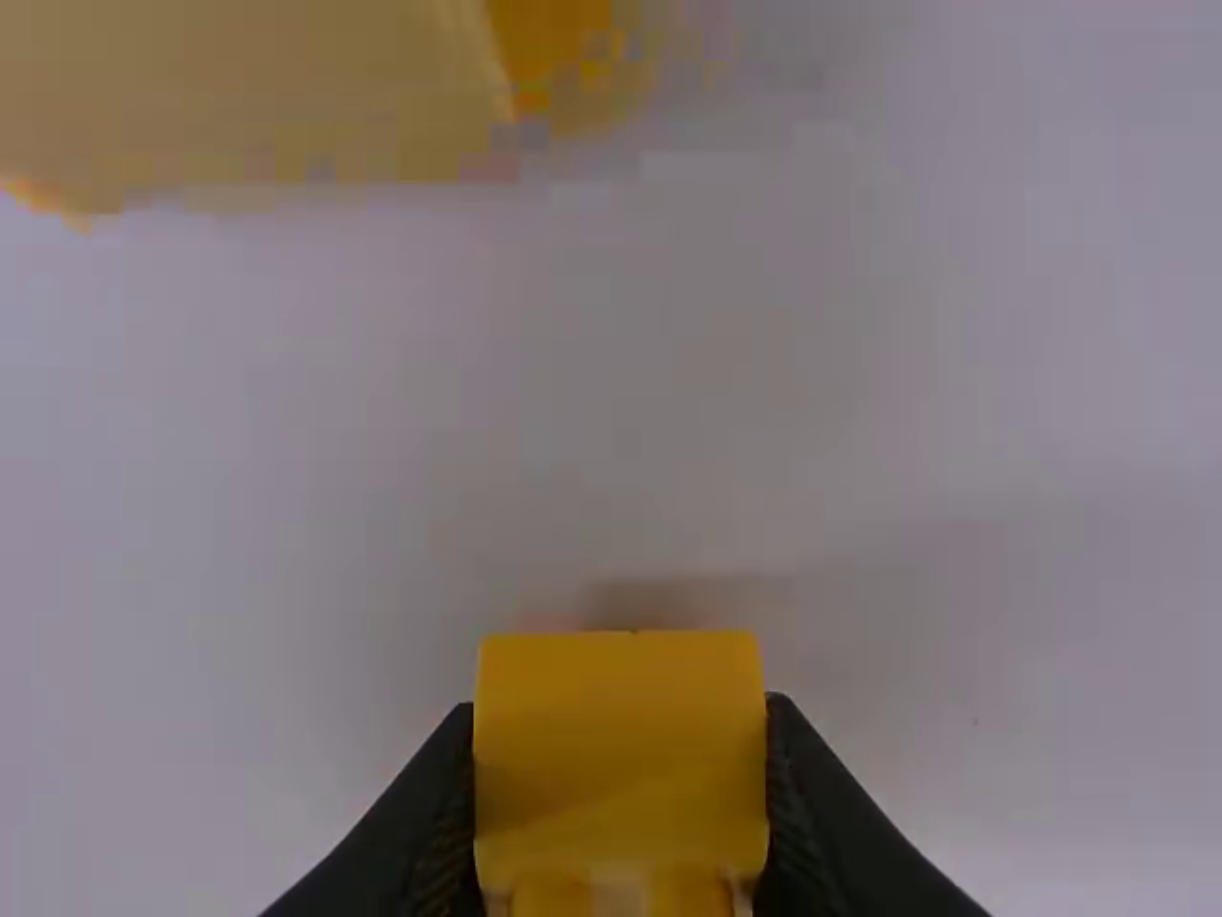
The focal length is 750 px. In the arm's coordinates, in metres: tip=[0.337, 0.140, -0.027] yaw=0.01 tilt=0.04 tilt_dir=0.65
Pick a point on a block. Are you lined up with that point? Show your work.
Block: at (623, 765)
Where the gripper would land: (618, 741)
Offset right in the image: about 0.000 m
Offset up in the image: about 0.010 m (measured parallel to the ground, though from here the point appears below the landing spot)
Image right, in the arm's axes = (cos(yaw), sin(yaw)) = (cos(0.01), sin(0.01)) = (1.000, 0.010)
Image up, in the arm's axes = (-sin(yaw), cos(yaw)) = (-0.010, 1.000)
Move = offset right * image right + offset up * image up = 0.000 * (1.000, 0.010) + 0.010 * (-0.010, 1.000) = (0.000, 0.010) m
Target = tip + move = (0.337, 0.140) + (0.000, 0.010) = (0.337, 0.150) m
Distance to move = sqrt(0.000^2 + 0.010^2) = 0.010 m
Lined up (within 0.02 m)? 0.010 < 0.02, so yes
